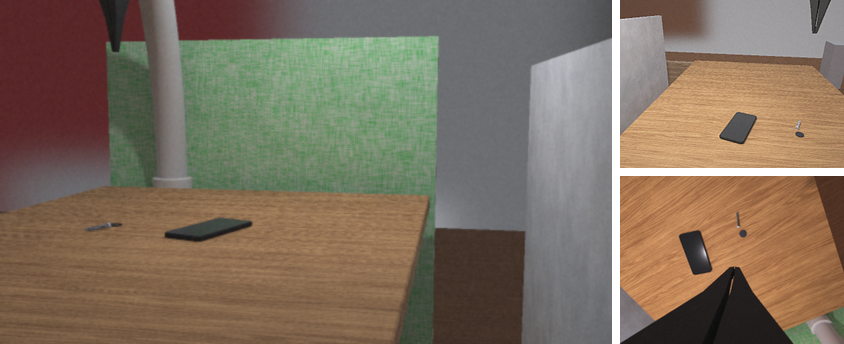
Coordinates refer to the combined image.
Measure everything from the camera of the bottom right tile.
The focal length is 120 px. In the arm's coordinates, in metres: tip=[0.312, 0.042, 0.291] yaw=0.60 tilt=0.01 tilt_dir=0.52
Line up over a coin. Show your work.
Coin: pixel (742, 233)
Where the gripper would land: (741, 236)
Offset right in the picture ≈ 0.006 m
Offset up in the picture ≈ 0.008 m
Picture right, in the arm's axes = (cos(yaw), sin(yaw)) = (cos(0.60), sin(0.60)) = (0.825, 0.565)
Picture up, in the arm's axes = (-sin(yaw), cos(yaw)) = (-0.565, 0.825)
Move = offset right × picture right + offset up × picture up = 0.006 × (0.825, 0.565) + 0.008 × (-0.565, 0.825) = (0.000, 0.010) m
Goal = tip + move = (0.312, 0.042) + (0.000, 0.010) = (0.312, 0.052) m
Length of the move = √(0.000² + 0.010²) = 0.010 m
Lined up before the move (within 0.02 m)? 0.010 < 0.02, so yes
